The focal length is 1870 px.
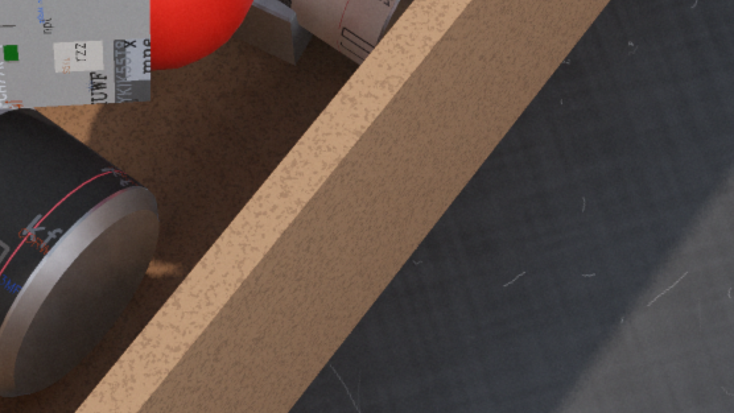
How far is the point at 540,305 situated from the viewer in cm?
52.2

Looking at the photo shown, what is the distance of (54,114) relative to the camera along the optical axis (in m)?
0.543

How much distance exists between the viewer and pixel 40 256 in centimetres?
45.6

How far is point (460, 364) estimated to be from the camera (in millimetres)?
516

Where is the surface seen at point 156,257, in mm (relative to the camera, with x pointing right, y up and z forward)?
(-59, -15, 526)

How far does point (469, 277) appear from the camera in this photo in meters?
0.526

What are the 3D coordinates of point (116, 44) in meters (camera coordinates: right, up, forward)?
(-0.059, 0.038, 0.439)

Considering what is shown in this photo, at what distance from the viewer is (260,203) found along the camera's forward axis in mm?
405

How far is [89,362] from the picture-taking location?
1.688 ft

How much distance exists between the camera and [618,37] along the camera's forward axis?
1.815 feet

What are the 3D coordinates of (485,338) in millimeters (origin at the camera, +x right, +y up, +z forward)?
(33, -37, 519)

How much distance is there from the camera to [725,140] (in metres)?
0.541
